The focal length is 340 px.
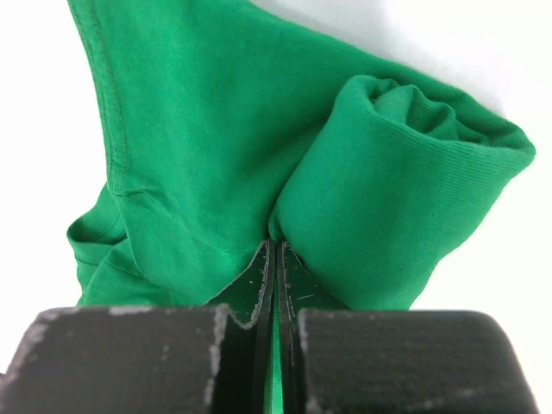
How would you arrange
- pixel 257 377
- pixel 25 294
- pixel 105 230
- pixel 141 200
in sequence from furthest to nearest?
pixel 25 294 > pixel 105 230 > pixel 141 200 > pixel 257 377

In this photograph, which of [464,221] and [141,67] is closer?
[464,221]

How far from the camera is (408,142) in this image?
3.78 inches

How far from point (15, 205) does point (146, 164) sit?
17.2 cm

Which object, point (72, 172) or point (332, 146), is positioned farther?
point (72, 172)

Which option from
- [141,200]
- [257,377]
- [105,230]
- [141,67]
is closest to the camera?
[257,377]

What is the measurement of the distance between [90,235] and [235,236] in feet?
0.365

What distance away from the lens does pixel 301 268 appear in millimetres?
107

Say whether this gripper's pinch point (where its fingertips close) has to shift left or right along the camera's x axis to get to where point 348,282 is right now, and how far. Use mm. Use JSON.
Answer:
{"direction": "right", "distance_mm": 25}

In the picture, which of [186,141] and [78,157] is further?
[78,157]

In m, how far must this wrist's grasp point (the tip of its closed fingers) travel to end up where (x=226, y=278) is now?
0.038

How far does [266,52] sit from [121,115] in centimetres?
8.2

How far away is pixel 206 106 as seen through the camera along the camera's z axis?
13.9 centimetres

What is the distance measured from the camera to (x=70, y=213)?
23.8 centimetres

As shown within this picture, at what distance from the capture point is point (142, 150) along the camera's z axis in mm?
166

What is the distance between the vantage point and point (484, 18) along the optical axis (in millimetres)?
105

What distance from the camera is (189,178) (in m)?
0.154

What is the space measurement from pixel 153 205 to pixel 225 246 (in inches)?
1.98

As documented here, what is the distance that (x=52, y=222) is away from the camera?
9.89 inches

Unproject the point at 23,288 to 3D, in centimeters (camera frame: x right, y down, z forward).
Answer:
(-24.5, 7.6, 31.8)

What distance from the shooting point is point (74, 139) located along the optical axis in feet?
0.666

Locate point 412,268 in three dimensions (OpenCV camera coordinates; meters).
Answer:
(0.045, 0.020, 0.113)

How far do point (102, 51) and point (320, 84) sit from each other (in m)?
0.099

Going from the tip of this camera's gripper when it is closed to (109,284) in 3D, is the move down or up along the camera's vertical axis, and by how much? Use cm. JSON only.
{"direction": "down", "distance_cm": 2.9}

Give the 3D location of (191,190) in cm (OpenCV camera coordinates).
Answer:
(-4.1, -0.9, 15.6)

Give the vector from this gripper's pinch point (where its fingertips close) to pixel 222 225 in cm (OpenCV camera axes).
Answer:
(-2.5, -0.9, 0.6)

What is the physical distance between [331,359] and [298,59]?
0.113 meters
